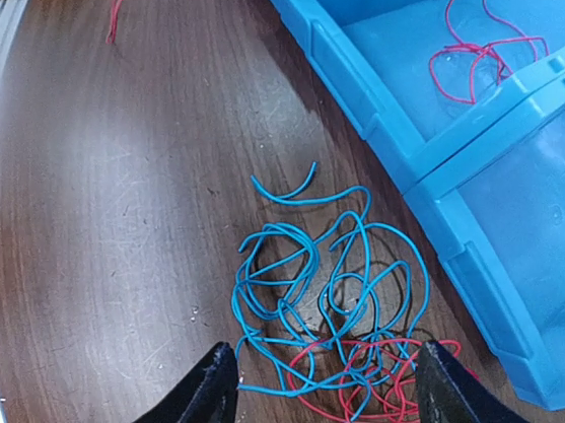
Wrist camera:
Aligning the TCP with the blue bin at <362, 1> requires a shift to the right.
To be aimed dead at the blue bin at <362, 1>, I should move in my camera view up.
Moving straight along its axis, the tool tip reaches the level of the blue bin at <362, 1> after 8.5 inches.
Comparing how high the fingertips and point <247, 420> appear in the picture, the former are higher.
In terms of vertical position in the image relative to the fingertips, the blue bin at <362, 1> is further up.
